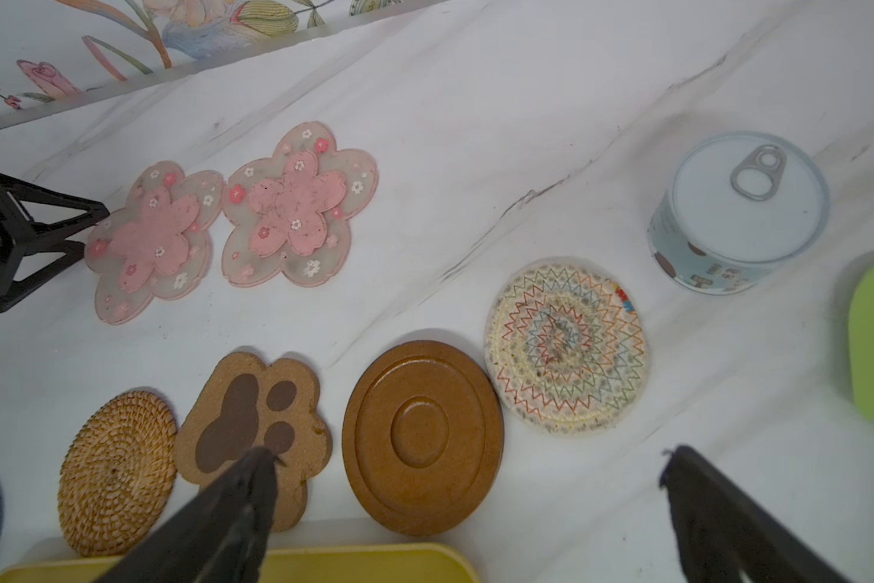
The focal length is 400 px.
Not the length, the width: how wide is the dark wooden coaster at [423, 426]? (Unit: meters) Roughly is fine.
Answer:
0.11
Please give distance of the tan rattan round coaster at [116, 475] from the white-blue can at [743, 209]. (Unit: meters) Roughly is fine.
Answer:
0.46
